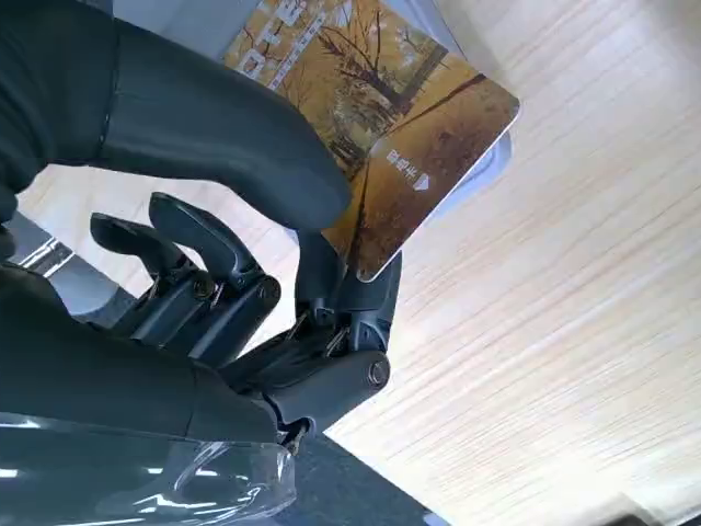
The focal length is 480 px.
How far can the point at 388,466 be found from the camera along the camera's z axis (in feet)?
0.98

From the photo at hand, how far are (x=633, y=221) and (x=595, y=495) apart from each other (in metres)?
0.20

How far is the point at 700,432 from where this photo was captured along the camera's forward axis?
10.82 inches

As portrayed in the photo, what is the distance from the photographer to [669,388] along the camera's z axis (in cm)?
25.7

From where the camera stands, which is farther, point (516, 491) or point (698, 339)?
point (516, 491)

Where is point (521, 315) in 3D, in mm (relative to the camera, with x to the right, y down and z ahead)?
(85, 26, 235)

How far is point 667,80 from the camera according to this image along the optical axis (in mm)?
178

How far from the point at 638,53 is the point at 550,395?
174 millimetres

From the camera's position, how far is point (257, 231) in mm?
215

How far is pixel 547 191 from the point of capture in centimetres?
20.2

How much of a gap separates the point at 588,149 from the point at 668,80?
3.5 centimetres

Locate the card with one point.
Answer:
[382, 119]

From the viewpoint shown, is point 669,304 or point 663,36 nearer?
point 663,36

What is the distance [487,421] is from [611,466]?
91mm

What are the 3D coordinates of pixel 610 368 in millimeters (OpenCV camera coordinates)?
(138, 56, 251)

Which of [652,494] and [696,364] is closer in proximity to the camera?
[696,364]

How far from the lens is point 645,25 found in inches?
6.64

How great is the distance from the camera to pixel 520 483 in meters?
0.30
